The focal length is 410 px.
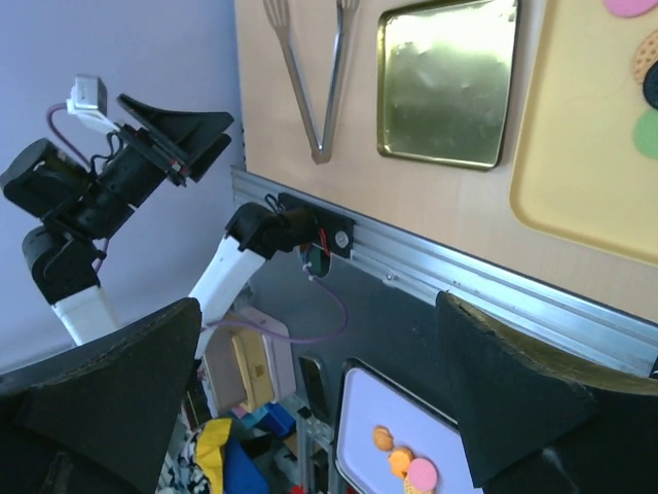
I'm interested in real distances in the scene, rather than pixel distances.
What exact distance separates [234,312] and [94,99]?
607 millimetres

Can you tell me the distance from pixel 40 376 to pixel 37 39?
75.0cm

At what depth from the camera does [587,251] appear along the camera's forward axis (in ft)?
1.27

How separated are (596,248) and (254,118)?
2.034 ft

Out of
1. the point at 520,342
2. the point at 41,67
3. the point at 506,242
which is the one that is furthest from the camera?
the point at 41,67

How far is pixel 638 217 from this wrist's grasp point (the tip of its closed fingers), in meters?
0.34

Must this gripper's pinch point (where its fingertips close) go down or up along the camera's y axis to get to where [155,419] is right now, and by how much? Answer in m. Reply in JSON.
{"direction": "down", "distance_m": 0.027}

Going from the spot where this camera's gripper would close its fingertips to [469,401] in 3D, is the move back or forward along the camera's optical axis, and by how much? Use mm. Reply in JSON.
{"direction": "back", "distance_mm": 36}

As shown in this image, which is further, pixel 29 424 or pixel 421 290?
pixel 421 290

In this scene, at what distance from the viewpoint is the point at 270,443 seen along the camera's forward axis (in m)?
2.14

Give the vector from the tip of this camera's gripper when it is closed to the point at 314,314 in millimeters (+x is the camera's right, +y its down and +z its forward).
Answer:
(-28, 107, 648)

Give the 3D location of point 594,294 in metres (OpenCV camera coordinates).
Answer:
(0.258, 0.044, 0.393)

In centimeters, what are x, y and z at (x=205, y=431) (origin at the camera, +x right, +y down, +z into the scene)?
(-57.3, 82.6, 183.7)

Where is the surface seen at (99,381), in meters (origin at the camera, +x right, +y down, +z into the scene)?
(-0.048, 0.027, 0.084)

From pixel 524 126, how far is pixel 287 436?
2082mm

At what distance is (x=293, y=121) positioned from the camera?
2.258 feet

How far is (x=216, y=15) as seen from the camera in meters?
0.77

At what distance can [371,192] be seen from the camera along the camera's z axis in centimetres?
59.1

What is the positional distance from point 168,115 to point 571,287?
1.530 ft

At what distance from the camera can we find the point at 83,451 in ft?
0.26

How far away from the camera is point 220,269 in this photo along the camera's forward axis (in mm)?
619

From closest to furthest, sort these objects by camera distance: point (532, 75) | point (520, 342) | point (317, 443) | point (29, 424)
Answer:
1. point (29, 424)
2. point (520, 342)
3. point (532, 75)
4. point (317, 443)

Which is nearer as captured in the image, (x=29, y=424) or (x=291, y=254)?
(x=29, y=424)

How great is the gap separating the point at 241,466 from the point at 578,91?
185.5 centimetres

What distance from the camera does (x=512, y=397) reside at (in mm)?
86

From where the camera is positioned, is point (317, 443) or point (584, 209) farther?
point (317, 443)

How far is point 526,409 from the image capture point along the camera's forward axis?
0.08 meters
